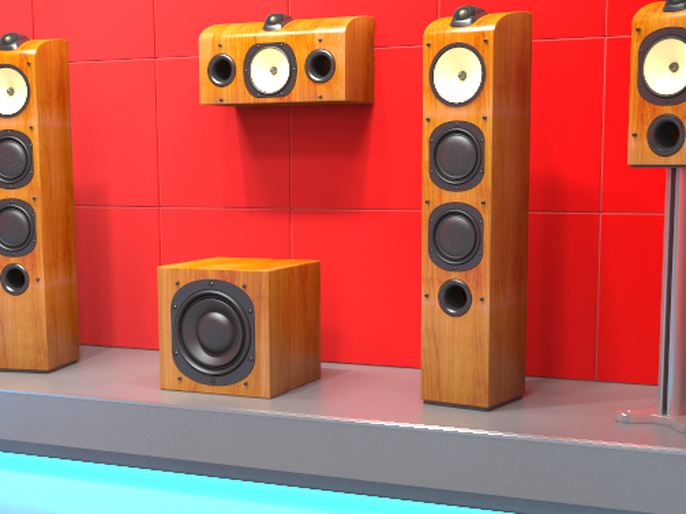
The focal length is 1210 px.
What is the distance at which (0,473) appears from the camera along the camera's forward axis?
3.50 meters

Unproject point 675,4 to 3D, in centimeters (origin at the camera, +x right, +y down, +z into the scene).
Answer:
(78, -59, 293)

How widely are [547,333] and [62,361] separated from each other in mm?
1533

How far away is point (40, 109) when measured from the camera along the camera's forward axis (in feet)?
12.1

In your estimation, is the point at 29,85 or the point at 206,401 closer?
the point at 206,401

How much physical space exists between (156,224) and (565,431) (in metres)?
1.78

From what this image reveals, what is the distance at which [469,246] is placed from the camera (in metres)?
3.17

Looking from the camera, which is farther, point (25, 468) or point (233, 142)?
point (233, 142)

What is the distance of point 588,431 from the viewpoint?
2955 mm

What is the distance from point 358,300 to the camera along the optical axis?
3.89m

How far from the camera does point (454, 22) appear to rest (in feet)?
10.4

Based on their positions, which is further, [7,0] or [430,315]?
[7,0]

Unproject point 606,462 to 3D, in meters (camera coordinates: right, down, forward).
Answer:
(0.61, 0.48, 2.82)

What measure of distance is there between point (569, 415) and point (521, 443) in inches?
11.8

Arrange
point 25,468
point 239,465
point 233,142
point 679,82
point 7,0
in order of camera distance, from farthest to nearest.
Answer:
point 7,0 → point 233,142 → point 25,468 → point 239,465 → point 679,82

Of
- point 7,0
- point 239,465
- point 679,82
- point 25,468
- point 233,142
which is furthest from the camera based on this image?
point 7,0

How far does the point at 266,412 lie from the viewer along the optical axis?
3164 mm

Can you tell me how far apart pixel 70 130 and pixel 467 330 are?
1521mm

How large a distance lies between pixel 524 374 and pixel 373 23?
1.20 m

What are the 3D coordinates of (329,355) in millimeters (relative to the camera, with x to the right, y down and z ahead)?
(-45, 322, 3948)

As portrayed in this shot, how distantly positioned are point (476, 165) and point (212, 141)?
1.20 metres

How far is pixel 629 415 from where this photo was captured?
3.04 metres

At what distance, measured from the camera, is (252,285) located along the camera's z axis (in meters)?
3.34
